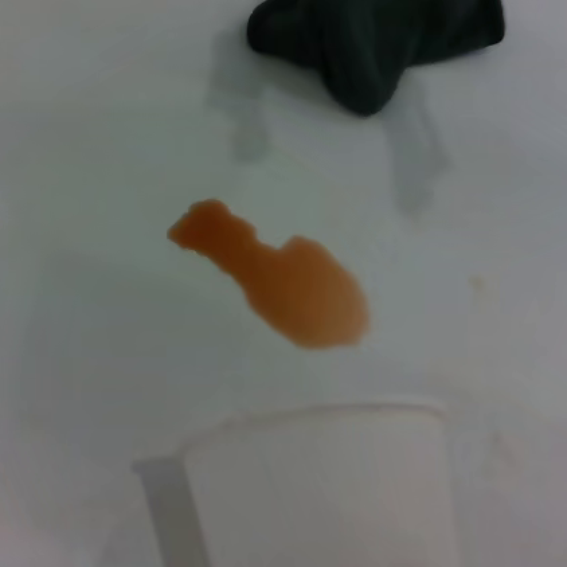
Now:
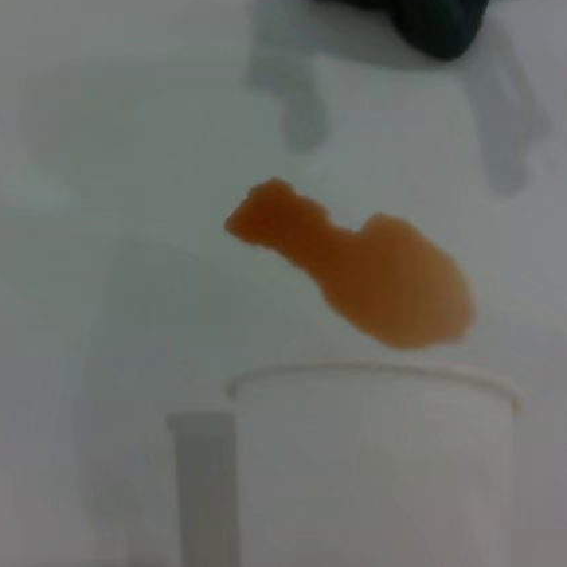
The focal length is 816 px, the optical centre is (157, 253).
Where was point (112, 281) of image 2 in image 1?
[66, 271]
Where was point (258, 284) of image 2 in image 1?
[192, 284]
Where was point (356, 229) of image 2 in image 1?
[278, 246]
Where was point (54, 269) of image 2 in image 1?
[16, 256]
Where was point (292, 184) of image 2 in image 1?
[227, 205]
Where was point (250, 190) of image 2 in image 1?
[191, 206]
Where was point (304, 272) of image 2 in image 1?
[232, 278]
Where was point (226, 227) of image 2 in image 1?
[168, 235]
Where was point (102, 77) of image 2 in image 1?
[71, 99]
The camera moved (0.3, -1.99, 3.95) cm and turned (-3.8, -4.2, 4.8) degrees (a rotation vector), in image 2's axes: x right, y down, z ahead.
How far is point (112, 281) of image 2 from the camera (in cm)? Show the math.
Match in image 1: (66, 271)
Lens distortion: small
With the camera's turn undone = (66, 271) rotated by (3.8, 4.2, -4.8) degrees = (126, 222)
Disparity in y = 222 - 281 = -59 px
Pixels from centre = 222 - 253 = -31 px
Depth = (focal length × move down - pixels from centre × move ahead) / disparity = (816 × (-1.99) - (-31) × 3.95) / (-59) = (-1623.84 - (-122.45)) / (-59) = -1501.39 / (-59) = 25.4 cm
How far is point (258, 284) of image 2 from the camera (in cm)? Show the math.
Match in image 1: (192, 284)
Lens distortion: small
With the camera's turn undone = (192, 284) rotated by (3.8, 4.2, -4.8) degrees = (252, 224)
Disparity in y = 224 - 284 = -60 px
Pixels from centre = 224 - 253 = -29 px
Depth = (focal length × move down - pixels from centre × move ahead) / disparity = (816 × (-1.99) - (-29) × 3.95) / (-60) = (-1623.84 - (-114.55)) / (-60) = -1509.29 / (-60) = 25.2 cm
